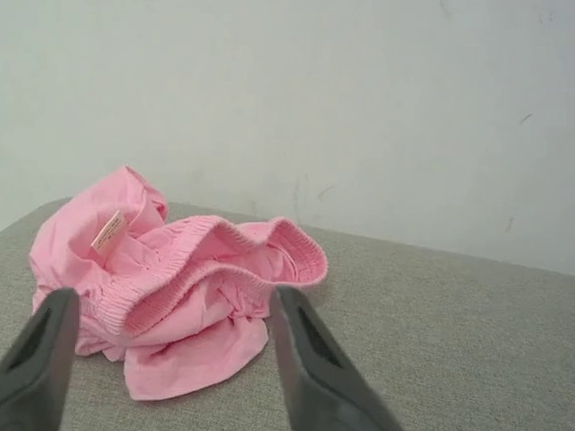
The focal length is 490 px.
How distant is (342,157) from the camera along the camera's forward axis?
0.654 metres

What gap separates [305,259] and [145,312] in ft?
0.490

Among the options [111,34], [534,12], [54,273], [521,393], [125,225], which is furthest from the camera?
[111,34]

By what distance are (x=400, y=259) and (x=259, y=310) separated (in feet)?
0.622

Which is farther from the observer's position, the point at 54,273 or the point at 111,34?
the point at 111,34

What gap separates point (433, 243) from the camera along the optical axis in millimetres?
689

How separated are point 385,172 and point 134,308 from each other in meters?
0.457

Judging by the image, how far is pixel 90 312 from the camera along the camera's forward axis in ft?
0.849

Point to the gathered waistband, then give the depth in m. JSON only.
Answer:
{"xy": [180, 272], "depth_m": 0.293}

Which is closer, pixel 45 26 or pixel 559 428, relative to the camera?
pixel 559 428

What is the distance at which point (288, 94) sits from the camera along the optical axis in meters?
0.628

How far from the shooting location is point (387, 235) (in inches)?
27.27

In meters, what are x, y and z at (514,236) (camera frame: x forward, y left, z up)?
(0.670, -0.276, -0.028)

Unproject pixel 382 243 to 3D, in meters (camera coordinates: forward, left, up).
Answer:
(0.511, -0.090, -0.029)

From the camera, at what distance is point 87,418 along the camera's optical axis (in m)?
0.261

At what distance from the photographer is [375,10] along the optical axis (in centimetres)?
57.7

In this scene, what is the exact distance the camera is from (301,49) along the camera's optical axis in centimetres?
60.3

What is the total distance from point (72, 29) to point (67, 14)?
0.019 m
